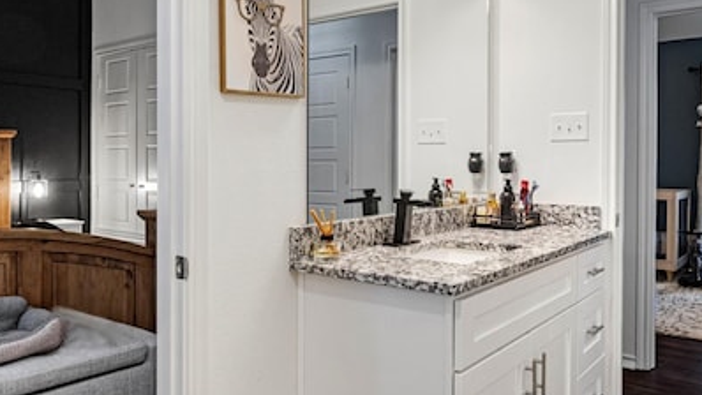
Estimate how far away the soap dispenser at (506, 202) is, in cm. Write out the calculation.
Edge pixels: (507, 179), (507, 226)
Physical span ≈ 20.5 cm
Apparent span = 226 − 179 = 47 px
Focal length ≈ 610 px
Distance from the camera = focal length × physical span ÷ apparent span = 610 × 20.5 ÷ 47 = 266.1 cm
